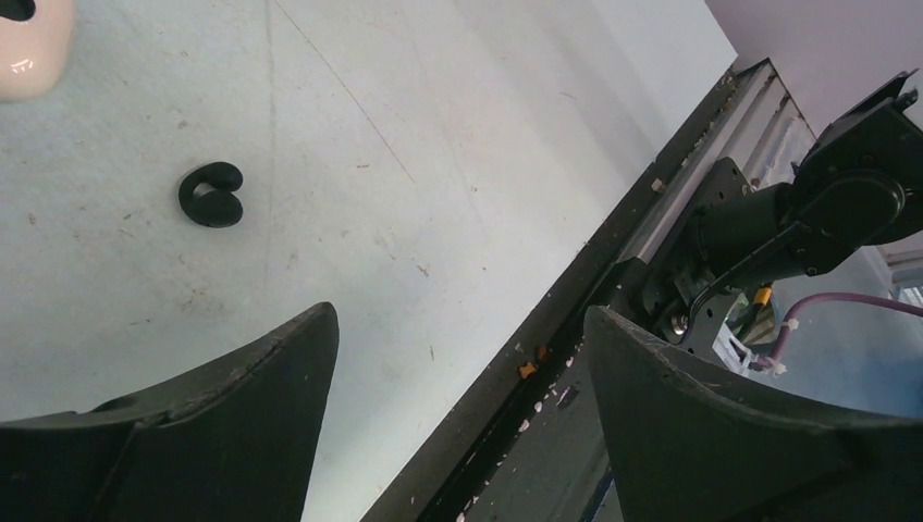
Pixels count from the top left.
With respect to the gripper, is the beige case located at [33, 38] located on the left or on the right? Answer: Left.
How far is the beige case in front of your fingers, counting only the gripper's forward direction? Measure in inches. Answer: Still 2.8 in.
